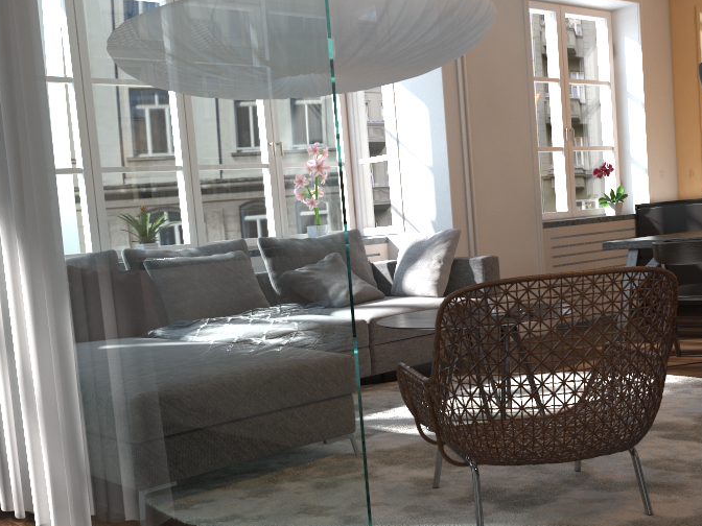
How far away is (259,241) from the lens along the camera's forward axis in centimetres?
196

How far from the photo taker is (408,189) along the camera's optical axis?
6.48 m

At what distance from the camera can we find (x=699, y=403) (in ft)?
13.1

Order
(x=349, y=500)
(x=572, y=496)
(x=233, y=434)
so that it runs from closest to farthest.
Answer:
(x=349, y=500) < (x=233, y=434) < (x=572, y=496)

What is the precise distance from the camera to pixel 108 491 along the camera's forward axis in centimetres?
263

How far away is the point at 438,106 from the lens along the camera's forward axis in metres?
6.21

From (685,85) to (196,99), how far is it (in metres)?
6.74

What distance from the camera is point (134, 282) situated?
2392 mm

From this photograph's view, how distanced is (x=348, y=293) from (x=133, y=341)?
892 mm

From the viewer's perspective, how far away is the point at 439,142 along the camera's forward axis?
6235mm

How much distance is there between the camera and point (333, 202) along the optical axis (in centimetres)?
177

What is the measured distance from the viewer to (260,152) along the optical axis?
1.93 meters

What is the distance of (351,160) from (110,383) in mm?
4536

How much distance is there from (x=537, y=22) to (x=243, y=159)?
2088 inches

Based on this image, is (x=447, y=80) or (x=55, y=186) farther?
(x=447, y=80)

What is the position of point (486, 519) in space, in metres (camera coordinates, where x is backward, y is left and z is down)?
(-2.63, -0.39, 0.74)

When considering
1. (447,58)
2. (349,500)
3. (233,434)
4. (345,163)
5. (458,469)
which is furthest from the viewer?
(345,163)

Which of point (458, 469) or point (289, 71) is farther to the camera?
point (458, 469)

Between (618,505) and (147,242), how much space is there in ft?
5.05

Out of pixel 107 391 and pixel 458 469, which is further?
pixel 458 469

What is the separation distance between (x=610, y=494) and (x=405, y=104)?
407 centimetres

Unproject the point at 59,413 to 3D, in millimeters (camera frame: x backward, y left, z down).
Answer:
(-2494, 806, 416)

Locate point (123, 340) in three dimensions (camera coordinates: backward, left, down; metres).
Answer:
(-2.47, 0.62, 0.21)
